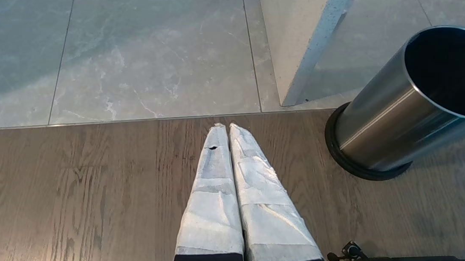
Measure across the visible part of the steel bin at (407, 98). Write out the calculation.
Physical size ≈ 17.8 cm
Edges: (380, 70), (448, 140)
Size in pixels = √((448 − 380)² + (140 − 70)²) = 98 px
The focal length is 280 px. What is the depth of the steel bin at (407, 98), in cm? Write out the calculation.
Distance = focal length × physical size ÷ size in pixels = 280 × 17.8 ÷ 98 = 50.9 cm
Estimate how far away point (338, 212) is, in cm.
68.0
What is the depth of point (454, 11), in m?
0.94
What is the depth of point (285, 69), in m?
0.73
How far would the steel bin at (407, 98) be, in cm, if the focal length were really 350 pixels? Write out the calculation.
Distance = focal length × physical size ÷ size in pixels = 350 × 17.8 ÷ 98 = 63.6 cm
